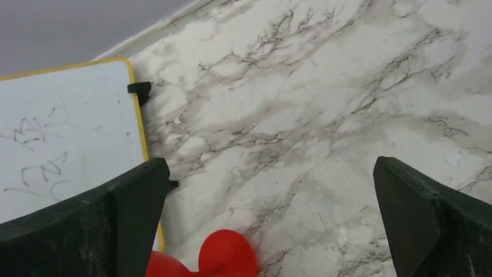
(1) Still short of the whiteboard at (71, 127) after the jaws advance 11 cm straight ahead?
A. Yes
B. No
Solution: A
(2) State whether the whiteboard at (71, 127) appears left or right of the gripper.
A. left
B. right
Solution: A
